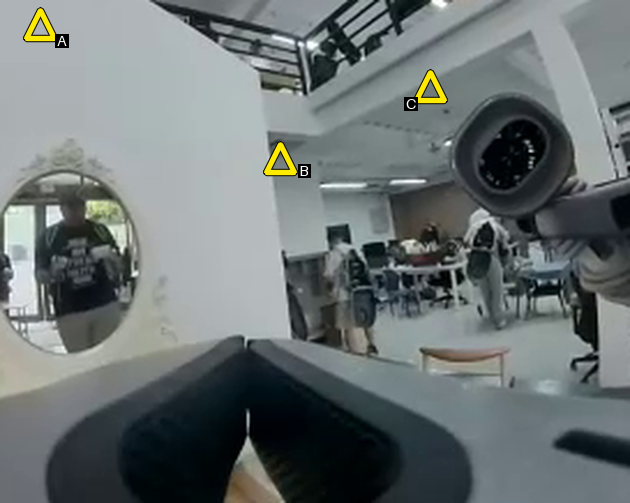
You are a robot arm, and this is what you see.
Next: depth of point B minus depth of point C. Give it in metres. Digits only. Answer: 1.64
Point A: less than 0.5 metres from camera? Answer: no
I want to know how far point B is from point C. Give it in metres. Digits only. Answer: 2.35
